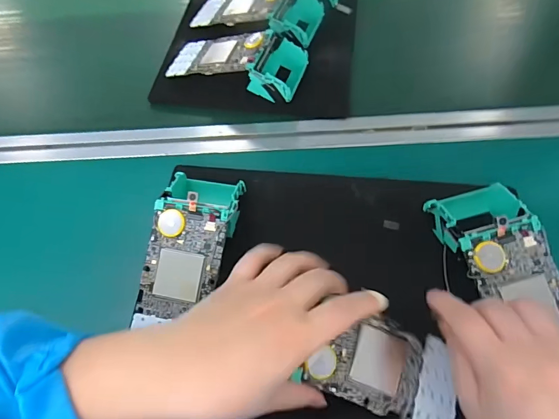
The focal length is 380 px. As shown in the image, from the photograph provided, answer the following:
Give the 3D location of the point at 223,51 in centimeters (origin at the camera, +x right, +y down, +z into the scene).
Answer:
(-6.9, -19.4, 46.5)

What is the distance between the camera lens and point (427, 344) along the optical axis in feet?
1.014

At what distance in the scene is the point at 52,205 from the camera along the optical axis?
3.397ft

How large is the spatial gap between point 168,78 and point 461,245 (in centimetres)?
38.2

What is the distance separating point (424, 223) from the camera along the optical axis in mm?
369

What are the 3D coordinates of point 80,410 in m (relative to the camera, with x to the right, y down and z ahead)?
(-0.110, 0.111, 0.207)

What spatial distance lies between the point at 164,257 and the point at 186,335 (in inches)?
4.26

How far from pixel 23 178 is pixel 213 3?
72.7 centimetres

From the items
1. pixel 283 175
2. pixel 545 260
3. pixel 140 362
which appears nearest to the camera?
pixel 140 362

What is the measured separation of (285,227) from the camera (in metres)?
0.362

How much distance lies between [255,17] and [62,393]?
453 millimetres

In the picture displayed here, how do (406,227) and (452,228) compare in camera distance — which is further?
(406,227)

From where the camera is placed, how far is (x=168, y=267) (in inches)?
12.96

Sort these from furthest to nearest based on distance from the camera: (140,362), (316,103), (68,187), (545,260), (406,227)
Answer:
(68,187), (316,103), (406,227), (545,260), (140,362)

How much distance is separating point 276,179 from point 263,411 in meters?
0.232

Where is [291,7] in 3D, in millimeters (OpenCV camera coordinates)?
(16, -265, 500)

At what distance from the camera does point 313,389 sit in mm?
273

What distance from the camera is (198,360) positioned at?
0.231m

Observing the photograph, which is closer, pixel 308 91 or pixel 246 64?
pixel 246 64

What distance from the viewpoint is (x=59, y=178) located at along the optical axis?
103.6 centimetres

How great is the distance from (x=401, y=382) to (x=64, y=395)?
0.228 m

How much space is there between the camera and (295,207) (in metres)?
0.379

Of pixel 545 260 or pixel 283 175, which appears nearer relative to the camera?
pixel 545 260
